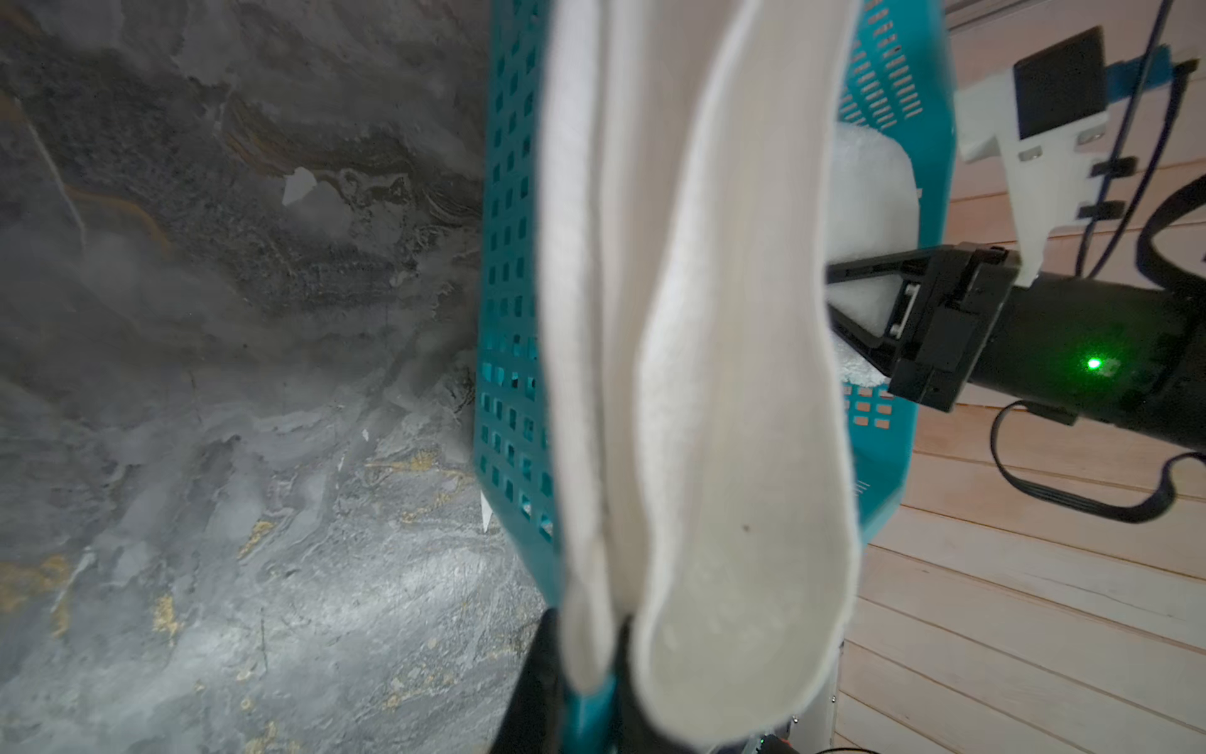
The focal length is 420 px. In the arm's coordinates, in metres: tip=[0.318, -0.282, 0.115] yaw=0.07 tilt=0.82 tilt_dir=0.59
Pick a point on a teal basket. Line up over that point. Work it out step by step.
Teal basket: at (898, 74)
Spot straight below the gripper: (410, 507)
Error right in the picture ~ 0.236 m
Error up in the picture ~ 0.202 m
Picture right, in the arm's axes = (cos(yaw), sin(yaw)) = (cos(0.07), sin(0.07)) = (0.998, 0.070)
Picture up, in the arm's axes = (-sin(yaw), cos(yaw)) = (-0.070, 0.998)
Move = error right * picture right + error up * picture up = 0.236 * (0.998, 0.070) + 0.202 * (-0.070, 0.998) = (0.221, 0.218) m
Goal = tip + move = (0.318, -0.282) + (0.221, 0.218) = (0.539, -0.064) m
Length of the move = sqrt(0.221**2 + 0.218**2) = 0.310 m
Lined up to begin with (within 0.02 m)? 0.310 >= 0.02, so no
